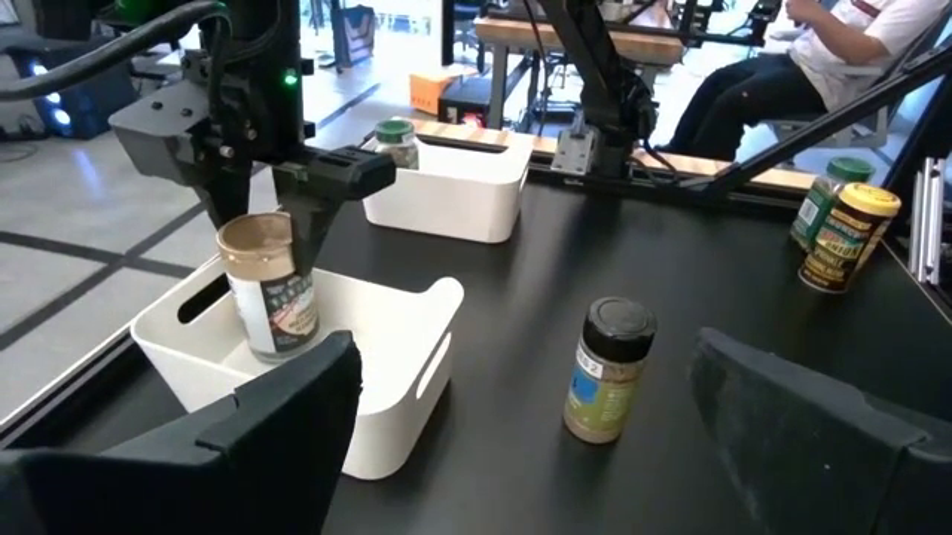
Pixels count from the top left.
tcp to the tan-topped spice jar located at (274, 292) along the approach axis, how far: 0.224 m.
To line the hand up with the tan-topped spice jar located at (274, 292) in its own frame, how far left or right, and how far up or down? Left 0.160 m, down 0.076 m.
